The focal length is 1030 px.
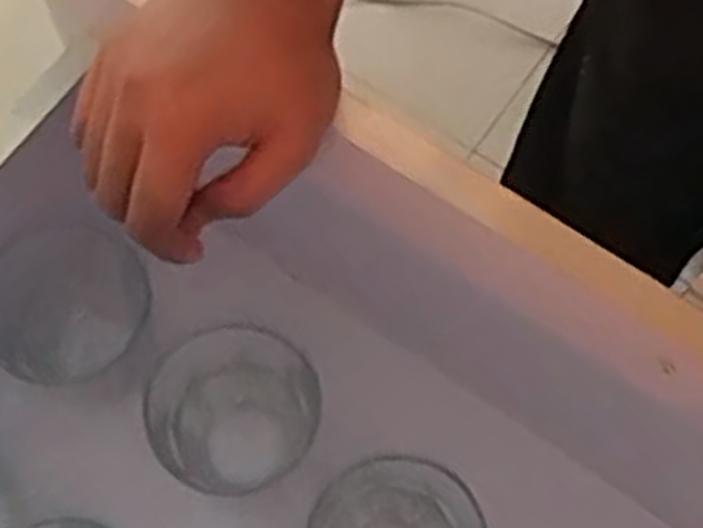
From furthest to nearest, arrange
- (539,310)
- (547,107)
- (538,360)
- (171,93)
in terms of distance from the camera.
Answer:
1. (547,107)
2. (538,360)
3. (539,310)
4. (171,93)

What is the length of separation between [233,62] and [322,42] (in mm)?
43

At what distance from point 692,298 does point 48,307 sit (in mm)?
328

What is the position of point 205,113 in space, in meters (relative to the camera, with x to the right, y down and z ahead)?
(-0.055, -0.056, 0.392)

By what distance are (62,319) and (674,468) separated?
338 mm

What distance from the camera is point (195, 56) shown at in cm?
39.5

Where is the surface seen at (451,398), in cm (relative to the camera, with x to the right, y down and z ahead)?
(5.8, 7.8, 59.4)

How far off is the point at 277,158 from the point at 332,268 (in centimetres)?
22.5

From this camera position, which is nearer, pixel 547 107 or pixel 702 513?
pixel 702 513

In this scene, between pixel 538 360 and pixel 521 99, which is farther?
pixel 521 99

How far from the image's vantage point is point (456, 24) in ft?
3.63

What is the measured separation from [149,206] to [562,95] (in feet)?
1.66

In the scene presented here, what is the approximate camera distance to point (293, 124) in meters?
0.41

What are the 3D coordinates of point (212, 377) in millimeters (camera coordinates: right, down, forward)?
(-73, 60, 544)

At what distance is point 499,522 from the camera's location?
1.811ft

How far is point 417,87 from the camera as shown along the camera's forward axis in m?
1.08

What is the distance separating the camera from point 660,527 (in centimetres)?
52.6

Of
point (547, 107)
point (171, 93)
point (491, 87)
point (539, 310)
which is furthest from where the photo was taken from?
point (491, 87)

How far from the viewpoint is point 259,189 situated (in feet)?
1.37

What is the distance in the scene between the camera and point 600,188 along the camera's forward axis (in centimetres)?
77.5

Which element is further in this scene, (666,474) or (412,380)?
(412,380)

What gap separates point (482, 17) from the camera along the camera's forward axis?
1.11 metres

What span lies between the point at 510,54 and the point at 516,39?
19 mm
